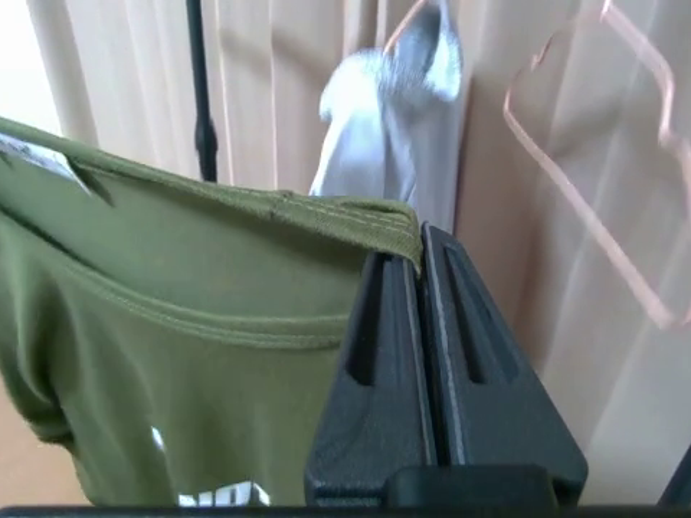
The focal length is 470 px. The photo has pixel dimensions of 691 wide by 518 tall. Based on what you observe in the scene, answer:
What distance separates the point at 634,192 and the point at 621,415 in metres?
0.343

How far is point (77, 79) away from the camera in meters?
1.174

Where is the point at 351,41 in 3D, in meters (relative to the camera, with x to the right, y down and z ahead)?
(0.012, -0.327, 0.703)

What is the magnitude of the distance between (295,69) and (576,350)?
24.25 inches

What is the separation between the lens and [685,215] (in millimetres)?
525

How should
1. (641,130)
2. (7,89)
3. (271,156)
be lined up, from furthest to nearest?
1. (7,89)
2. (271,156)
3. (641,130)

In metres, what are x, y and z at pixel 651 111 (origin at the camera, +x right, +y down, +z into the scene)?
(0.353, -0.171, 0.512)

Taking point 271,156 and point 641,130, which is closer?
point 641,130

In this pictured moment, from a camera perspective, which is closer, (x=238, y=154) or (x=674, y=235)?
(x=674, y=235)

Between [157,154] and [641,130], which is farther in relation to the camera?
[157,154]

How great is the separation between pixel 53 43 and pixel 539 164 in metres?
1.162

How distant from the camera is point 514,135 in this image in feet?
2.055

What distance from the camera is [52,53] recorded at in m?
1.185

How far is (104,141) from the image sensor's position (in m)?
1.225

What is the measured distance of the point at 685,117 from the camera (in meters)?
0.492

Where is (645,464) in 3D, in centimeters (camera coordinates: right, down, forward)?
(45.9, 31.4, 67.7)

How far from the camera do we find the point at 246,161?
0.967 m

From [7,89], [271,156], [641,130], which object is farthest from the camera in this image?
[7,89]

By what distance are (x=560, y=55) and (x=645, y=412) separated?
20.12 inches

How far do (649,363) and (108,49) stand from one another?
1196mm

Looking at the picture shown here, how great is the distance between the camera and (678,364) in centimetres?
59.0

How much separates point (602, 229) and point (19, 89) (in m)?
1.515

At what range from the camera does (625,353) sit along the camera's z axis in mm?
632
